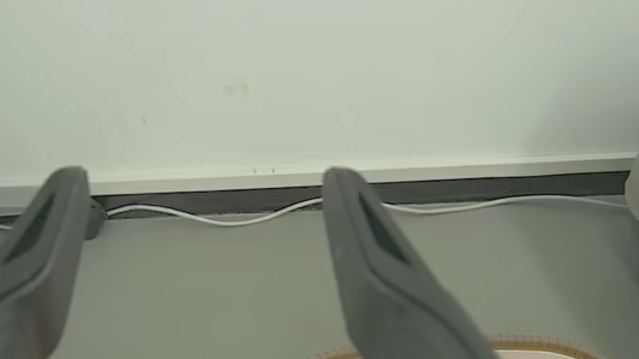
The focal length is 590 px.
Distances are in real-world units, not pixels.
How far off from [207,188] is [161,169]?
0.213 feet

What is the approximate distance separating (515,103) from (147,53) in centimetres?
46.0

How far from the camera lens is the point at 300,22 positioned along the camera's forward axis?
26.38 inches

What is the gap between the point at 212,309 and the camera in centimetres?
65.4

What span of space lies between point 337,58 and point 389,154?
6.32 inches

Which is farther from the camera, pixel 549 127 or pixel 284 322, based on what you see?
pixel 549 127

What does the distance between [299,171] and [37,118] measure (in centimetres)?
34.0

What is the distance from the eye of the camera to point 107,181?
0.72 meters

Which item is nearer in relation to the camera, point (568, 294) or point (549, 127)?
point (568, 294)

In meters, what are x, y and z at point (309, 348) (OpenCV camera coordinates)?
(-0.012, 0.176, 0.630)

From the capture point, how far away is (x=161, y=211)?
76.1 centimetres

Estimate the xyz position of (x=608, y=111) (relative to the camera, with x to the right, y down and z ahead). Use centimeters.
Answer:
(35.8, -8.7, 83.0)

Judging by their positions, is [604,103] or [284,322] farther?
[604,103]

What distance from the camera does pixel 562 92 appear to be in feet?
2.62

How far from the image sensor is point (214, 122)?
71.8cm

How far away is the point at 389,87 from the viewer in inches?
29.29

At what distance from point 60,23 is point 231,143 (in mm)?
256

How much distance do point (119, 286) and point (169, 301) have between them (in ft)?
0.21

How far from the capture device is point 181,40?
0.65 m

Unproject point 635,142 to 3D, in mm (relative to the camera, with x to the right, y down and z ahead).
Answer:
(407, -50, 868)

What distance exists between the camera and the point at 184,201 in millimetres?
762
